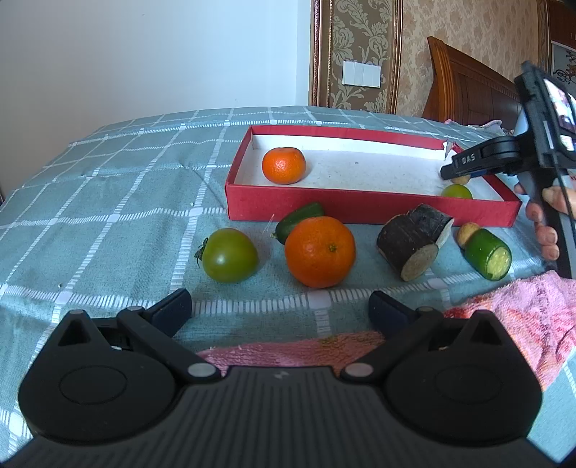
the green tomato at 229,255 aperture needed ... 3.4 centimeters
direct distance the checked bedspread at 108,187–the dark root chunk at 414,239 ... 32.1 centimeters
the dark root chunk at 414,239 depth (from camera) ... 15.6 centimeters
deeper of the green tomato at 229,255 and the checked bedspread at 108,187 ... the checked bedspread
